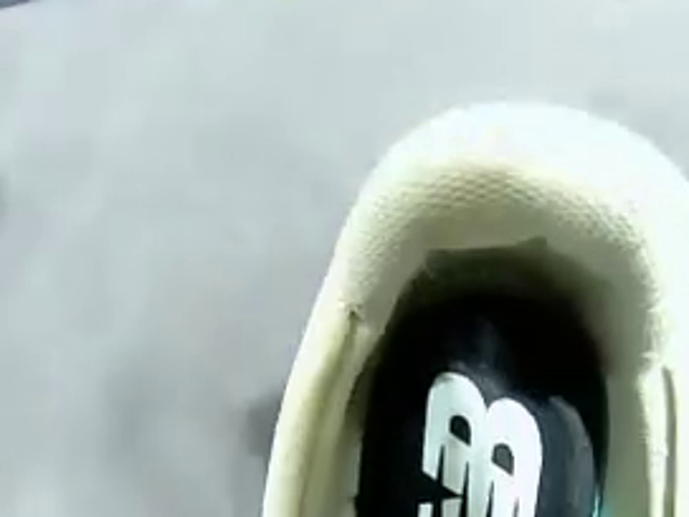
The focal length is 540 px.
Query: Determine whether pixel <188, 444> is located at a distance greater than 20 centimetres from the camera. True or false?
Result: False
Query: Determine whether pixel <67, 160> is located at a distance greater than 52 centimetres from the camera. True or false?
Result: False
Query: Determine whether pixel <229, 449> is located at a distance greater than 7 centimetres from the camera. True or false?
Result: True
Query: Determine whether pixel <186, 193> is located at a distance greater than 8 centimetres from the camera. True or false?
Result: True
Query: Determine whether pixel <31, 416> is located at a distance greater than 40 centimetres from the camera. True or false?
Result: False
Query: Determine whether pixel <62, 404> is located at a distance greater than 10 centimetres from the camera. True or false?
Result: True
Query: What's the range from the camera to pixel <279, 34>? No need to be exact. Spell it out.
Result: Twenty-one centimetres
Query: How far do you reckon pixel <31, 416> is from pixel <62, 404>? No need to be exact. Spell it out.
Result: Two centimetres
